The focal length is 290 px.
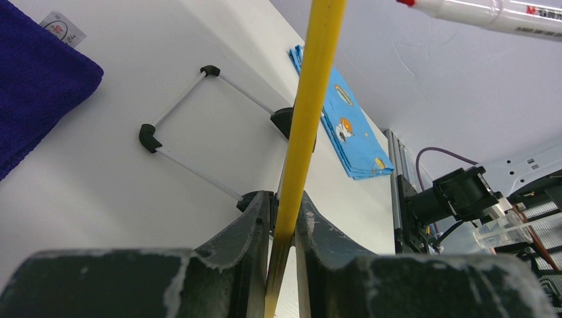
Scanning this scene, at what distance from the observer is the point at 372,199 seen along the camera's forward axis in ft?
1.605

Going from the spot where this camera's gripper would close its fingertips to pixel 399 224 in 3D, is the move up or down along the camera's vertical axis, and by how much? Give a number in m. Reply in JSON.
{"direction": "down", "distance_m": 0.096}

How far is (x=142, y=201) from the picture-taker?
0.204 meters

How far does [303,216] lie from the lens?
10.4 centimetres

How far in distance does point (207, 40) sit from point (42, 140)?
24.9 centimetres

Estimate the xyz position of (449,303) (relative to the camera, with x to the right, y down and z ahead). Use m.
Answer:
(0.018, 0.015, 0.031)

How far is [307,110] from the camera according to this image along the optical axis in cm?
6.5

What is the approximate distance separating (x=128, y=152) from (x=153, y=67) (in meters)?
0.108

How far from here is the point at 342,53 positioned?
729 millimetres

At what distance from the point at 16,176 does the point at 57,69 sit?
8.1 centimetres

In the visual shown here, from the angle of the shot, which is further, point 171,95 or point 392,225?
point 392,225

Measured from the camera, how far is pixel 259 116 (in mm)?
370

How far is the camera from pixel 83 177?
7.27 inches

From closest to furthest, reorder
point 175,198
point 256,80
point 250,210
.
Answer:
point 250,210 < point 175,198 < point 256,80

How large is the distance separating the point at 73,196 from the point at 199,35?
0.871ft

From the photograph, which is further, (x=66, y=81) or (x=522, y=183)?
(x=522, y=183)

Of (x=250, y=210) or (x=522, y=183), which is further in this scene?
(x=522, y=183)

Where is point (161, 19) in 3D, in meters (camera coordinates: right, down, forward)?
(-0.143, -0.162, 0.326)

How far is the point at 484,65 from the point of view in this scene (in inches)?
26.28

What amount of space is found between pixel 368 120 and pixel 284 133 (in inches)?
15.34

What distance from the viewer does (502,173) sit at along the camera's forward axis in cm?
47.4

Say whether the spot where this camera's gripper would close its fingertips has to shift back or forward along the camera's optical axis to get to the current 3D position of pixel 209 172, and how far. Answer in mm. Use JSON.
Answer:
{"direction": "forward", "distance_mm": 113}

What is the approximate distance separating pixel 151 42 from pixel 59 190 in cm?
18.8

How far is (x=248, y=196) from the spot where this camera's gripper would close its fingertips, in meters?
0.135

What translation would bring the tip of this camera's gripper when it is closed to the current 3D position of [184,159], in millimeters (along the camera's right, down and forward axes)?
(-87, -19, 101)

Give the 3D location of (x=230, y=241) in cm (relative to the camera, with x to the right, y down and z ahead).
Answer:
(-1.6, 2.4, 8.3)

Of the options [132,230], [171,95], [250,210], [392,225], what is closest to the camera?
[250,210]
